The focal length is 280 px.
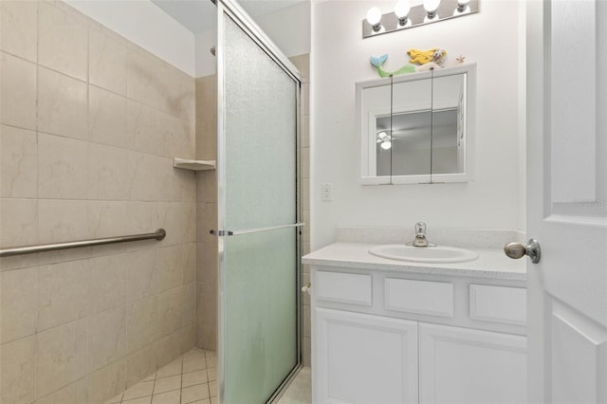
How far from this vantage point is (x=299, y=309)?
1807 millimetres

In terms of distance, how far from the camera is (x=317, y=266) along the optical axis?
130 cm

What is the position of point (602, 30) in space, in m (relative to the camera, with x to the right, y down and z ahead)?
(0.46, -0.26, 0.44)

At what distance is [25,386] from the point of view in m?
1.22

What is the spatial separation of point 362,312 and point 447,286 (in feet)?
1.18

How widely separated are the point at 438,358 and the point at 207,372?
1467 millimetres

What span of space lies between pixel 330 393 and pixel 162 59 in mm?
2244

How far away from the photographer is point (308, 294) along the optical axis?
1821 mm

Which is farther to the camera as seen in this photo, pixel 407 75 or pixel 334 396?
pixel 407 75

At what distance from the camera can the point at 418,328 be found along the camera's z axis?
3.72ft

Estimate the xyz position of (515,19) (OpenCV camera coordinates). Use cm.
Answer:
(109, -94, 145)

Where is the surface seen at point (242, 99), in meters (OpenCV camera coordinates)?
(-0.27, -0.45, 1.24)

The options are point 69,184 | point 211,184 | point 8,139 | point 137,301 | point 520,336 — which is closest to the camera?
point 520,336

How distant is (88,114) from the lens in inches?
58.7

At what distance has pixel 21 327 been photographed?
1220 millimetres

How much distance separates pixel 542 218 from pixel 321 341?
3.29 ft

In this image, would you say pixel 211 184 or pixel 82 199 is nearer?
pixel 82 199

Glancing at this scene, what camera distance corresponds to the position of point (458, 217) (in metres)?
1.56

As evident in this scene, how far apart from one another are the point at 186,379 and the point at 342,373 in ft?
3.60

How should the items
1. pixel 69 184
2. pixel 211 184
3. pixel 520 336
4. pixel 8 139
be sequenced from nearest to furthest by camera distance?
pixel 520 336 < pixel 8 139 < pixel 69 184 < pixel 211 184

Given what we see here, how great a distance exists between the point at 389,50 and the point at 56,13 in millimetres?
1720

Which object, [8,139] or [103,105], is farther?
[103,105]

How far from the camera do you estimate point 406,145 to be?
163 cm
